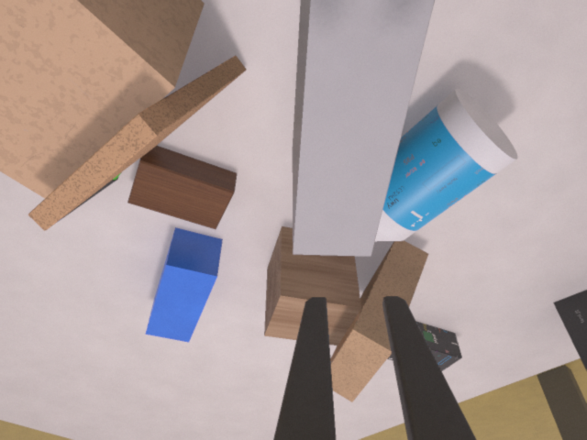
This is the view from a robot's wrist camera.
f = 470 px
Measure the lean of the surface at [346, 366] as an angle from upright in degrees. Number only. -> 63
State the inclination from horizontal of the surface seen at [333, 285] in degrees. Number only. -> 90
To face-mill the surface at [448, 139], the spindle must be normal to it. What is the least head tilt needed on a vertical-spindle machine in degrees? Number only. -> 52
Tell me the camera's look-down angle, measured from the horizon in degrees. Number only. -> 45
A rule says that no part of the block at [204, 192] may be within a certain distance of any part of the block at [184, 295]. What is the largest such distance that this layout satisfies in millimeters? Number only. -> 34
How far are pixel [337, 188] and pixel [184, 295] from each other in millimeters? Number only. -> 222
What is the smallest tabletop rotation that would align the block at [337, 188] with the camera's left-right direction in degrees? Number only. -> 87
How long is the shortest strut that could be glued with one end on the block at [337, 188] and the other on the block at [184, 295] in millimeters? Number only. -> 117
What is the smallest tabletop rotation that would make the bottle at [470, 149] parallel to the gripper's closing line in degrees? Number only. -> 50
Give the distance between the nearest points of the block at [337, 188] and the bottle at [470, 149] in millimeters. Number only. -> 5
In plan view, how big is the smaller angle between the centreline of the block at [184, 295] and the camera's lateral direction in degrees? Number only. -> 69
